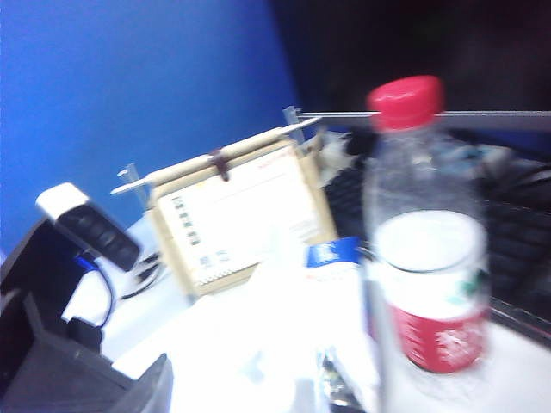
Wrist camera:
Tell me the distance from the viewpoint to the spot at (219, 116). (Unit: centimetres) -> Around 66.7 cm.
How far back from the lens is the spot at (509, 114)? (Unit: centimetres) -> Around 31.7 cm.
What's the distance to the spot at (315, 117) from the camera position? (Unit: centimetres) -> Around 46.4 cm.
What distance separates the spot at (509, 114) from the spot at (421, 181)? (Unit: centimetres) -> Around 16.5 cm.
